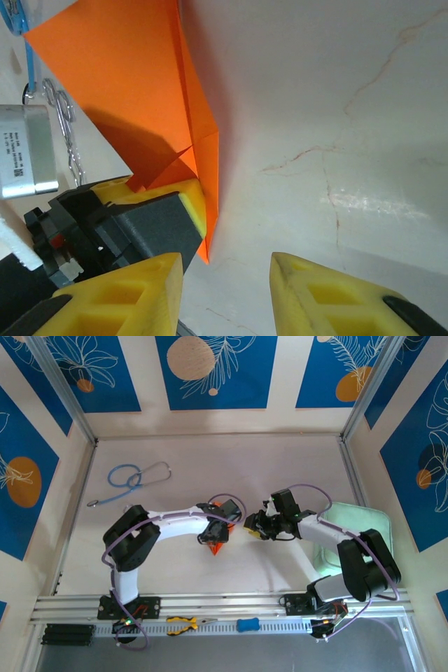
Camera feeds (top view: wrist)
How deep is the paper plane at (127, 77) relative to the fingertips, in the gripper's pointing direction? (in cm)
9.1
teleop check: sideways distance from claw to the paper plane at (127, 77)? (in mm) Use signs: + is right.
-56
